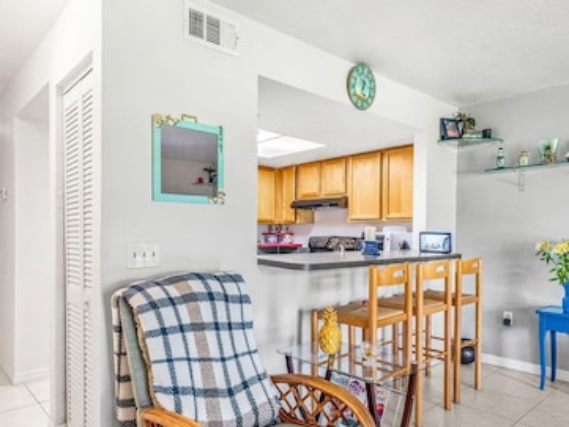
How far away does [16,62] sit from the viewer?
295cm

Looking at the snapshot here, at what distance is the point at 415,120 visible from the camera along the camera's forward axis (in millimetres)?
3825

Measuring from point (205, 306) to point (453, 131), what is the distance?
3.12m

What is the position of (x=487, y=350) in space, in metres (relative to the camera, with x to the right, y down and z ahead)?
(1.86, 1.27, 4.15)

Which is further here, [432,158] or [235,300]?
[432,158]

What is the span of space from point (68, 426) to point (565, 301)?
365 centimetres

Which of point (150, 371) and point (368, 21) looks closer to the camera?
point (150, 371)

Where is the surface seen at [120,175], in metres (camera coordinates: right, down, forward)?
(-0.76, -0.17, 1.93)

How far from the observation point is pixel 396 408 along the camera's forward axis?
3033mm

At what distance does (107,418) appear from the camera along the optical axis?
1904 mm

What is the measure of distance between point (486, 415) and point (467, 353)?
112 centimetres

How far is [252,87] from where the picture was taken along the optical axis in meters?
2.46

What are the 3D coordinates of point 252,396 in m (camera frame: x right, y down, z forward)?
(-0.14, 0.78, 1.82)

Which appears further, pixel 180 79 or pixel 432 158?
pixel 432 158

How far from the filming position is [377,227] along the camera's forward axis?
528 centimetres

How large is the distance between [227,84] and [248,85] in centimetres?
15

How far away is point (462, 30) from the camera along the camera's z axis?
2.75m

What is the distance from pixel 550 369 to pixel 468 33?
278cm

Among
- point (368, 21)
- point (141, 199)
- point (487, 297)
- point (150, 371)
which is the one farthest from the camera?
point (487, 297)

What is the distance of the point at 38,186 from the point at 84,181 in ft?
4.88

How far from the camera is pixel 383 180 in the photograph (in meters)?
4.78

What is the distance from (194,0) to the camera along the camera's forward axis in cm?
221

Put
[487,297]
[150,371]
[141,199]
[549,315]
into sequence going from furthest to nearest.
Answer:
[487,297] → [549,315] → [141,199] → [150,371]
